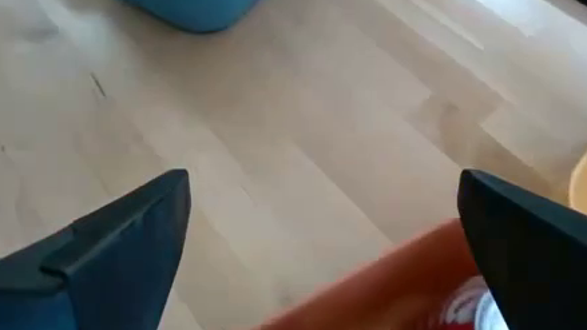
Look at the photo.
Does the red can located at (474, 323) lie left or right of the jaws? right
My hand camera: how far up or down to the red can located at (474, 323) from my aim? 0.093 meters down
What is the projected distance from the fingertips to the red can located at (474, 323) along the approach direction? 0.046 meters
